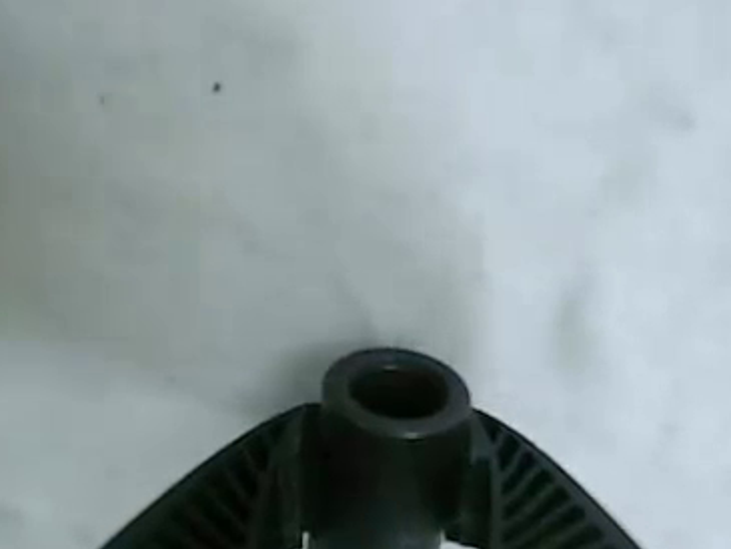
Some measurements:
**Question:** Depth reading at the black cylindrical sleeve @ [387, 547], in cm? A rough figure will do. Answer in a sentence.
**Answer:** The camera's distance to the black cylindrical sleeve @ [387, 547] comes out to 12 cm.

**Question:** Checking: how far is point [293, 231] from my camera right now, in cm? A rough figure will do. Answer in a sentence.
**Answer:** The depth of point [293, 231] is 11 cm.

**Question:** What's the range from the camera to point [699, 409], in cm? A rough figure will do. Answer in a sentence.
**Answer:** Point [699, 409] has a depth from the camera of 12 cm.

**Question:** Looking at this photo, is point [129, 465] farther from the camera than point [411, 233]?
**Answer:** Yes

